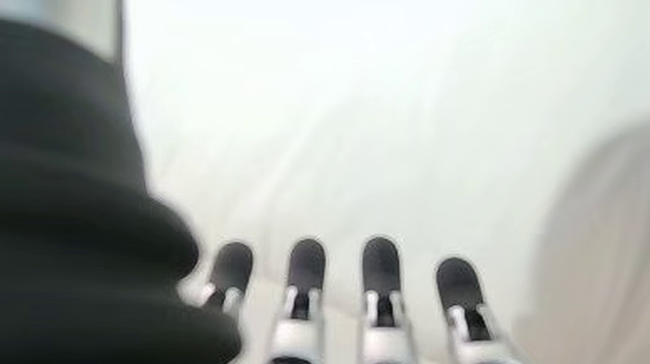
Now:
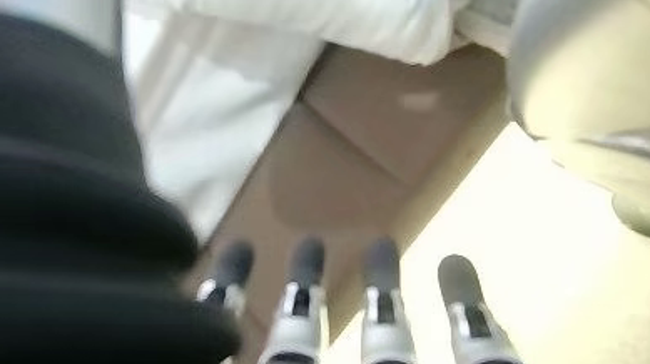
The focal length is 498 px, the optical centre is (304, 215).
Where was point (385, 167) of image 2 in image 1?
out of view
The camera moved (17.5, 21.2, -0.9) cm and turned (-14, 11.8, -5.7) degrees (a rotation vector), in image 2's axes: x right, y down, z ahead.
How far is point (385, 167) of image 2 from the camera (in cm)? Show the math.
Same point in image 1: out of view, so can't triangulate
Depth ≈ 44.8 cm
